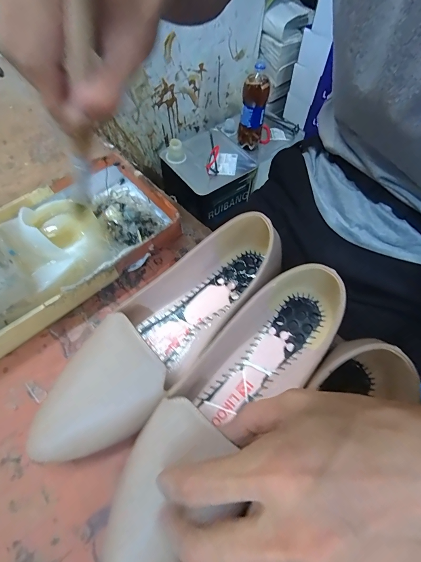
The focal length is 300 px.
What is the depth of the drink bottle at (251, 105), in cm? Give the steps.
Edge pixels: (261, 60), (246, 149)
Physical size parallel to the image plane: about 27.7 cm
Apparent size = sqrt((261 - 246)^2 + (149 - 60)^2) = 90 px
Distance = focal length * physical size / apparent size = 300 * 27.7 / 90 = 92.3 cm
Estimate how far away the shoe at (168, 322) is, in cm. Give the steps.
Edge pixels: (263, 214), (44, 462)
Physical size parallel to the image plane: about 29.0 cm
Apparent size = sqrt((263 - 44)^2 + (462 - 214)^2) = 331 px
Distance = focal length * physical size / apparent size = 300 * 29.0 / 331 = 26.3 cm
